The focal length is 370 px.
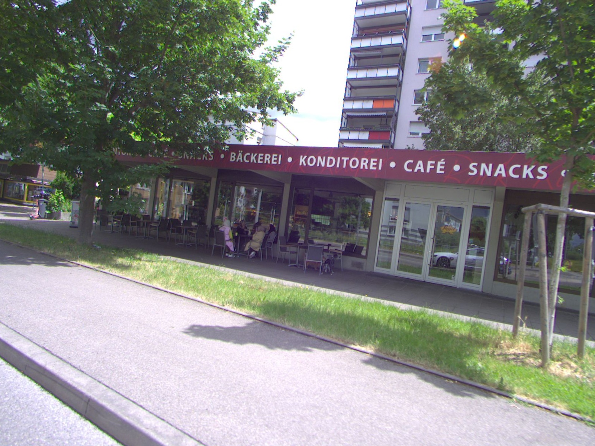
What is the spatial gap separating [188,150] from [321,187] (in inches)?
189

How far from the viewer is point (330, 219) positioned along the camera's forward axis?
22.3 m

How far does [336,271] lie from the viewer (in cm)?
1235

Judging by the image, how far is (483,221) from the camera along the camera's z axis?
1610 centimetres

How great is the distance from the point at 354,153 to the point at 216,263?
17.1 ft

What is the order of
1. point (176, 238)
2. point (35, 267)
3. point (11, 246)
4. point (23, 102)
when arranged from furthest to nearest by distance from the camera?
point (176, 238), point (11, 246), point (23, 102), point (35, 267)

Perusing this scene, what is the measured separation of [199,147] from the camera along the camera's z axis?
1121cm

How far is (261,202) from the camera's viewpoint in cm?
2142

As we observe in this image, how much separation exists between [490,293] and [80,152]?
11176 mm

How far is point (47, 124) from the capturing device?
8049 millimetres

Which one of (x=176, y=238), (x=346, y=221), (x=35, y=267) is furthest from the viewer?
(x=346, y=221)

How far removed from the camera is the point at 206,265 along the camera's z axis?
10.5 metres

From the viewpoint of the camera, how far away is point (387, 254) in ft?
42.8

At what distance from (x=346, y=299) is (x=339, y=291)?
146 cm

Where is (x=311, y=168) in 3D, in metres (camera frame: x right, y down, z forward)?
(0.42, -1.48, 10.46)

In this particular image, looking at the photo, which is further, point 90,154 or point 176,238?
point 176,238

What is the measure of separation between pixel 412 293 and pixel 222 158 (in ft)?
23.3

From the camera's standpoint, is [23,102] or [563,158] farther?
[23,102]

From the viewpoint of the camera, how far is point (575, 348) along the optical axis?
5526 millimetres

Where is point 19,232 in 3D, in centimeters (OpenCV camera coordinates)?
(-917, 30, 1248)

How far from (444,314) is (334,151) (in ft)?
17.0

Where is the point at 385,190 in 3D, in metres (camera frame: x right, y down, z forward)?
(2.97, -1.05, 12.24)

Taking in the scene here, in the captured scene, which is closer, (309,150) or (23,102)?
(23,102)
